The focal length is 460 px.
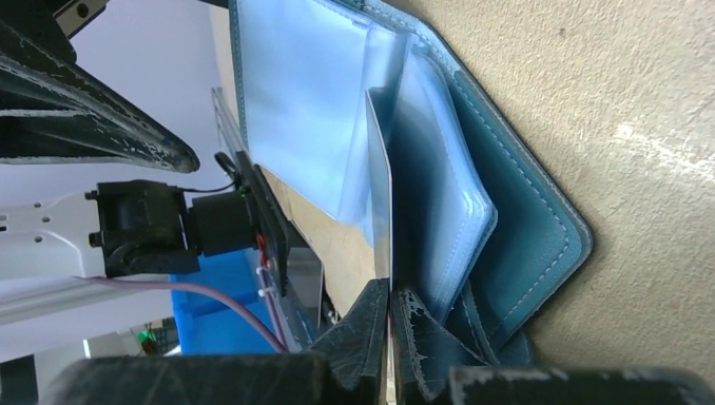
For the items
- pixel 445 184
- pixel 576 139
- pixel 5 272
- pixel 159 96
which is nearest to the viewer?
pixel 576 139

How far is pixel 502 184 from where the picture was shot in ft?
0.356

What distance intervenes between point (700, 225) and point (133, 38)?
70.3 centimetres

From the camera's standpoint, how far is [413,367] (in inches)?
2.96

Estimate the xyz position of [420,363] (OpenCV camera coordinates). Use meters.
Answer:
(0.011, 0.028, 0.077)

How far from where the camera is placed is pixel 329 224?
0.282 m

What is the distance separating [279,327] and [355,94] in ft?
1.389

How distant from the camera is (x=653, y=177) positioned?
75 mm

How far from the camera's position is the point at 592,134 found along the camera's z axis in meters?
0.086

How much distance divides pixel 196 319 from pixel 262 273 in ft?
0.457

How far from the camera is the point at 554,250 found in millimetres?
96

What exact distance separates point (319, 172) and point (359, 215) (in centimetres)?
2.4

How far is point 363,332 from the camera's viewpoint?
94 mm

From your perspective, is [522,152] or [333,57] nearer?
[522,152]

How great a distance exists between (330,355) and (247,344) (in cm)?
56.6

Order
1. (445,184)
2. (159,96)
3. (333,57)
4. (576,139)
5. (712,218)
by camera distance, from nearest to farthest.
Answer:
(712,218) → (576,139) → (445,184) → (333,57) → (159,96)

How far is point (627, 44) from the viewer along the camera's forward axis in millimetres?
75

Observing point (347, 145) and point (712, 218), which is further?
point (347, 145)

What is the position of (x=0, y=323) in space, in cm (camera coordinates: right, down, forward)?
(-54.1, 18.4, 73.7)

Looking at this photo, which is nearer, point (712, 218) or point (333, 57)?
point (712, 218)

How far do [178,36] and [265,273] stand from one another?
35.3 cm

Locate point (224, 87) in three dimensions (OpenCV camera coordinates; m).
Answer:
(-0.179, -0.156, 0.640)

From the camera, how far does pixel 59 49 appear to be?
0.637 feet
